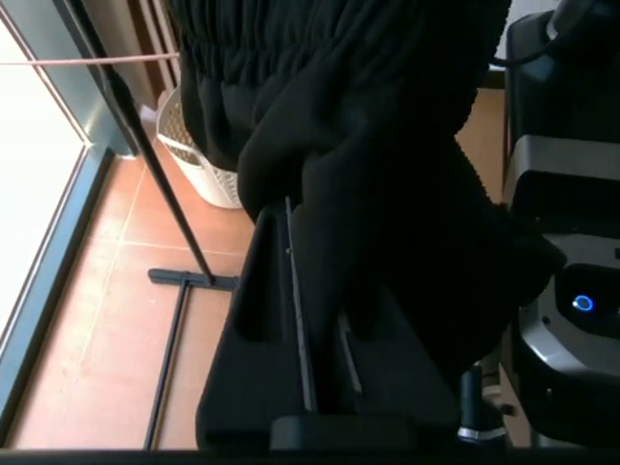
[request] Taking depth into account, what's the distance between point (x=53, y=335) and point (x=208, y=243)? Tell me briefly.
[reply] About 54.2 centimetres.
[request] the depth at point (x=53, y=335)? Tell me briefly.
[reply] It's roughly 119.3 centimetres from the lens.
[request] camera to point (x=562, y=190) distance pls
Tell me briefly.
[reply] That's 48.8 centimetres.
